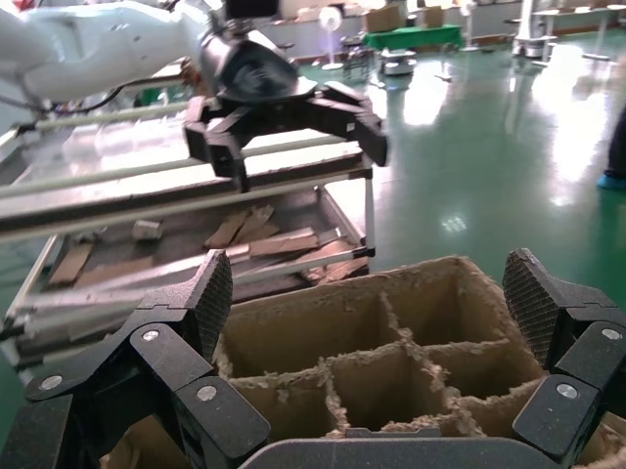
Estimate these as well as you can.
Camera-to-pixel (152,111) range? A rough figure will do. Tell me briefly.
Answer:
The camera is separated from pixel (152,111) by 1.6 metres.
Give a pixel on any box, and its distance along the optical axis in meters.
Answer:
(390,322), 0.5 metres
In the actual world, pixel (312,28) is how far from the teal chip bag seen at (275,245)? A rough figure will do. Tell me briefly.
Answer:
No teal chip bag in view, so I can't say.
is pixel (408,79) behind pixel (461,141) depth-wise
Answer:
yes
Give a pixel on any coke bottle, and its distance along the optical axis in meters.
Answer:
No coke bottle in view, so I can't say.
